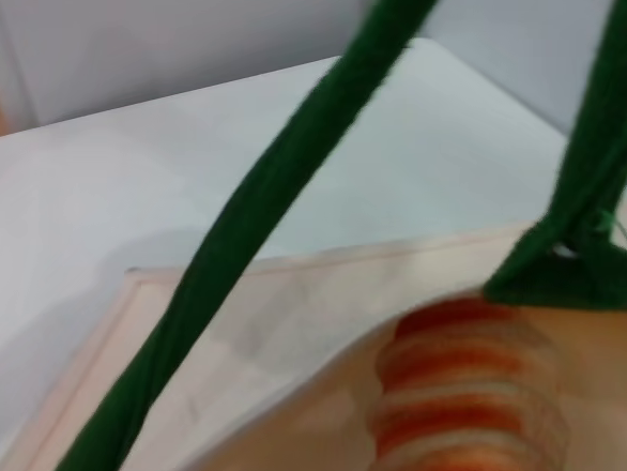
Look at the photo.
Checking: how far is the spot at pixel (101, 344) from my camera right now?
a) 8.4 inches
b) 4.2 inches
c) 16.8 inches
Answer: c) 16.8 inches
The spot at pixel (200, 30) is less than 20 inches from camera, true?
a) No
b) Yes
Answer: a) No
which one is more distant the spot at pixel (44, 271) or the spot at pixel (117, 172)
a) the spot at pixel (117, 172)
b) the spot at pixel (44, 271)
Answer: a) the spot at pixel (117, 172)
